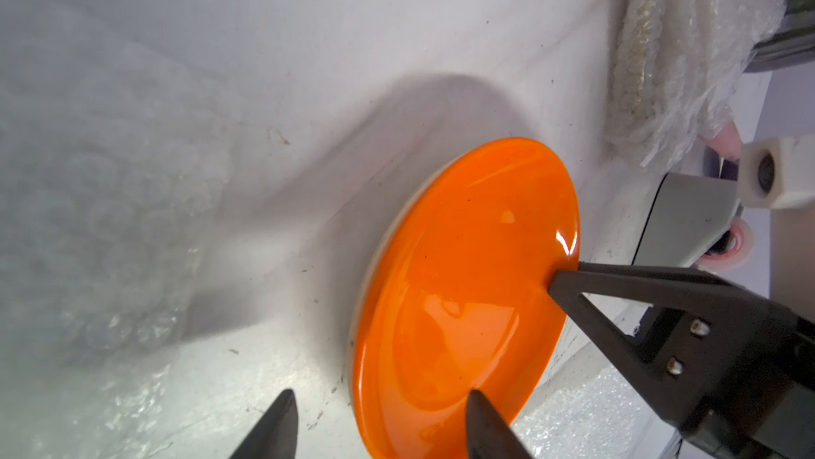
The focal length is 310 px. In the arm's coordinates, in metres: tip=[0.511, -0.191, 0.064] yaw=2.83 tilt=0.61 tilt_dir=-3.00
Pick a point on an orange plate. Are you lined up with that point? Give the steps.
Orange plate: at (458, 322)
Spot straight below the gripper: (359, 370)
Offset right in the picture ≈ 0.059 m
Offset up in the picture ≈ -0.004 m
Picture right, in the arm's axes = (cos(yaw), sin(yaw)) = (cos(2.83), sin(2.83)) = (-0.952, 0.307)
Picture up, in the arm's axes = (-sin(yaw), cos(yaw)) = (-0.307, -0.952)
Move = offset right · picture right + offset up · picture up = 0.059 · (-0.952, 0.307) + (-0.004) · (-0.307, -0.952) = (-0.055, 0.022) m
Target = tip + move = (0.511, -0.191) + (-0.055, 0.022) = (0.456, -0.169) m
Length of the move = √((-0.055)² + 0.022²) = 0.059 m
Lined up (within 0.02 m)? 0.059 ≥ 0.02, so no
